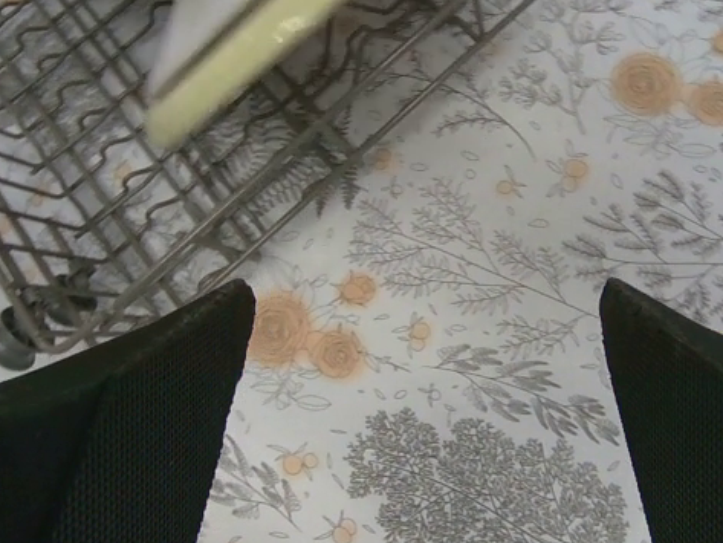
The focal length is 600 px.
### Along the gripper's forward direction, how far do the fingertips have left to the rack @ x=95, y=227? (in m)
Roughly 0.164 meters ahead of the tips.

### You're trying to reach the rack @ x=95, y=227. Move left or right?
left

